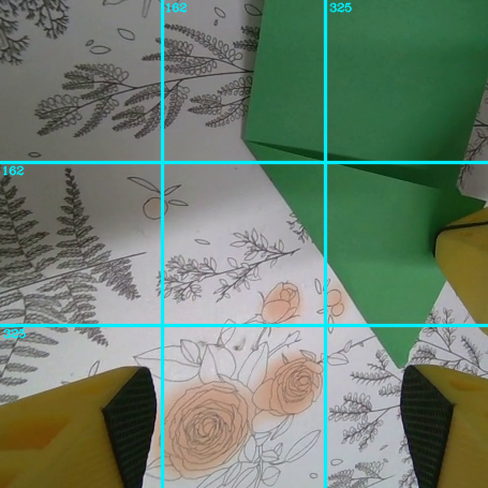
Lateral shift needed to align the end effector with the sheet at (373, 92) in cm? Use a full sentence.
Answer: The sideways correction needed to align the end effector with the sheet at (373, 92) is 3.9 cm right.
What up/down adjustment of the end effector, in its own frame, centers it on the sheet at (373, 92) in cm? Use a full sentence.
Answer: In the eye-in-hand camera, the up/down gap between the gripper's aim and the sheet at (373, 92) is 4.9 cm up.
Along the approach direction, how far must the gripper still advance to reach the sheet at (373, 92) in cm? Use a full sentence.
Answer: To be level with the sheet at (373, 92), the gripper must still advance 10.5 cm.
